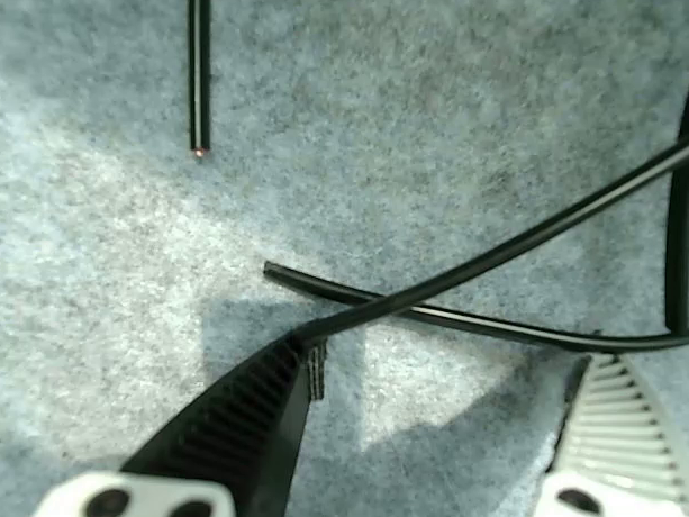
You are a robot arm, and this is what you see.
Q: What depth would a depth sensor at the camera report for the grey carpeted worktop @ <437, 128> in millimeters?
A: Close to 118 millimetres.
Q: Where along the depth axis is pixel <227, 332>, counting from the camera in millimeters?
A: Its depth is about 122 millimetres.
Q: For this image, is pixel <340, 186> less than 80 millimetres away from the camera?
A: nope
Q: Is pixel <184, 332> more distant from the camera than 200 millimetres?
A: nope
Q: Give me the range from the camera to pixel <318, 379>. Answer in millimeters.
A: About 119 millimetres.
